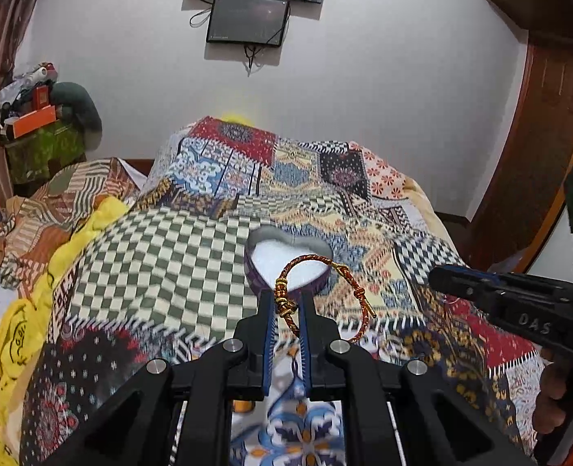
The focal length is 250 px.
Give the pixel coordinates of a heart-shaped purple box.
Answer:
[287,257]

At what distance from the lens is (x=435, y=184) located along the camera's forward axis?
5.544 feet

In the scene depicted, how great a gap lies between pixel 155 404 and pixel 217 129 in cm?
71.7

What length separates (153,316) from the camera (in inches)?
7.74

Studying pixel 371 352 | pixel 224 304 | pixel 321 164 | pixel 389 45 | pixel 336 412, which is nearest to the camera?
pixel 336 412

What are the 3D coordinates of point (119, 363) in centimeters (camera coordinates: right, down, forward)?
(-13.6, 10.6, 14.9)

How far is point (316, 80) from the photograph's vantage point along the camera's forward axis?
1.21 metres

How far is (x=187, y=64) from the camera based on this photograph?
1063 mm

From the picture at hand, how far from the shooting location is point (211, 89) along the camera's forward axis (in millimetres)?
1177

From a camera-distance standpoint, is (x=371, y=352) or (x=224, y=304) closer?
(x=371, y=352)

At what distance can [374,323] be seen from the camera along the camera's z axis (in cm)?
21.8

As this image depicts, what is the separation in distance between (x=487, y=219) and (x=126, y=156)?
8.959 ft

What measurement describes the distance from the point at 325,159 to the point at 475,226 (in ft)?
5.97

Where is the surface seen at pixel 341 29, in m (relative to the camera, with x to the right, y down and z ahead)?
(0.300, -1.123, 1.017)

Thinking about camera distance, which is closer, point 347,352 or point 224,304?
point 347,352

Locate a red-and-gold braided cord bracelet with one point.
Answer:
[324, 294]

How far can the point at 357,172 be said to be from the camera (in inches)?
28.28

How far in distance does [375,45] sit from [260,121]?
833 mm

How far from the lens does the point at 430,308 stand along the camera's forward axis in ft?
0.87
